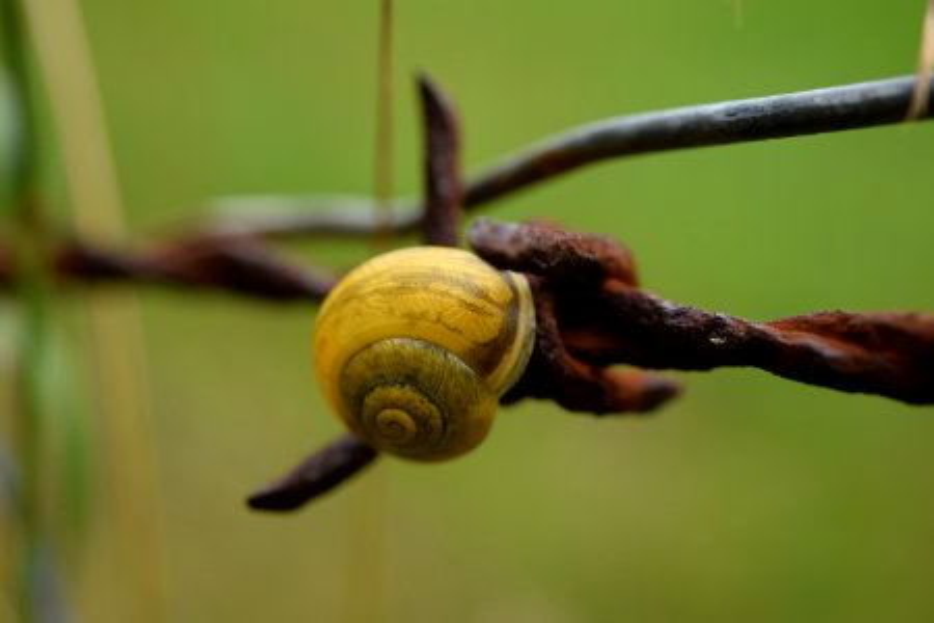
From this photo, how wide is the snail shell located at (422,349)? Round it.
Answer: 2 cm
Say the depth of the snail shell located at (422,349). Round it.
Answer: 15 cm
